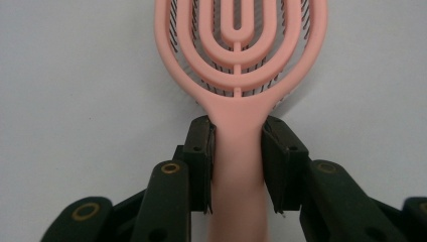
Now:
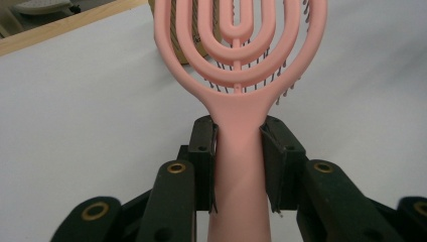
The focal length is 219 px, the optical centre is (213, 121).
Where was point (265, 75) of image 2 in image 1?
moved
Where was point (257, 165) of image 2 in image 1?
moved
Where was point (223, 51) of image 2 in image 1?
moved
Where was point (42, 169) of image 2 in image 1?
[72, 35]
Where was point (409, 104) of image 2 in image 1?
out of view
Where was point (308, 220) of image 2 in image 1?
on the gripper
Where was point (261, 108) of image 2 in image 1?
moved
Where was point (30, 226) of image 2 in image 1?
[86, 104]
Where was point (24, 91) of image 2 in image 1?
out of view
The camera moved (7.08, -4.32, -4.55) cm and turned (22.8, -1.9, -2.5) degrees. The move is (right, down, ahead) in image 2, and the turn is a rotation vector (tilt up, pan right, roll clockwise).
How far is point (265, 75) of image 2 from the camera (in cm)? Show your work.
Same point in image 1: it moved, so can't triangulate
Estimated depth ≈ 8.0 cm
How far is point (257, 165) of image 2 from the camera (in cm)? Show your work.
Same point in image 1: it moved, so can't triangulate
Estimated depth ≈ 8.1 cm
